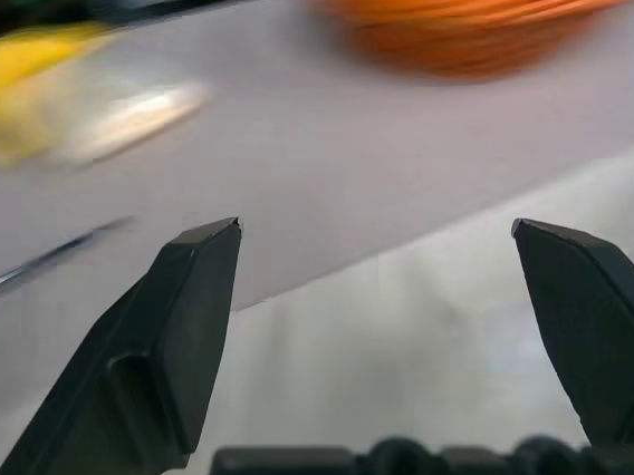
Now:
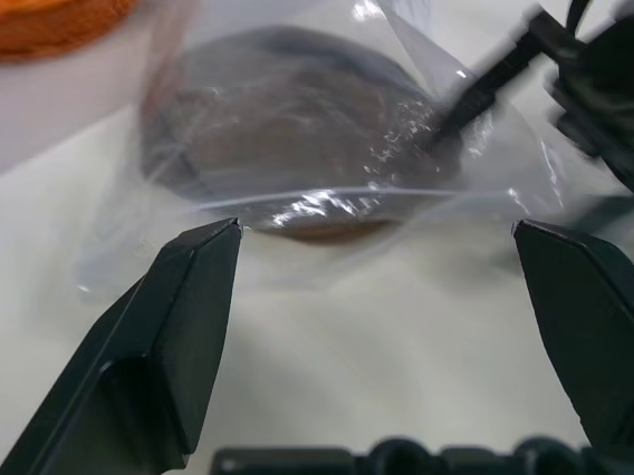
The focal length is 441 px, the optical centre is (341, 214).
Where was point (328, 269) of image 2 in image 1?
out of view
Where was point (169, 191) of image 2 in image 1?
out of view
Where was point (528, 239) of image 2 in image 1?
on the gripper
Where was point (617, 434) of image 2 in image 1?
on the gripper
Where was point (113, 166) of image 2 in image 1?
hidden
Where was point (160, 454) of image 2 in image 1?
on the gripper
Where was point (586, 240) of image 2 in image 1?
on the gripper
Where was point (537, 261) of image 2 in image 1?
on the gripper
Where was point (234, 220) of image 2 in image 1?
on the gripper
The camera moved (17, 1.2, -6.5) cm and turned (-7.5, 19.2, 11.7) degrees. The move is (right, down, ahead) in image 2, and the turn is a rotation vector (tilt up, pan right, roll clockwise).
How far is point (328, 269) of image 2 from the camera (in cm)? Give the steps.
In image 1: out of view, so can't triangulate
Estimated depth ~ 24.2 cm
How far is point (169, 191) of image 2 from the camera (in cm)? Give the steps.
In image 1: out of view, so can't triangulate
Estimated depth ~ 26.3 cm
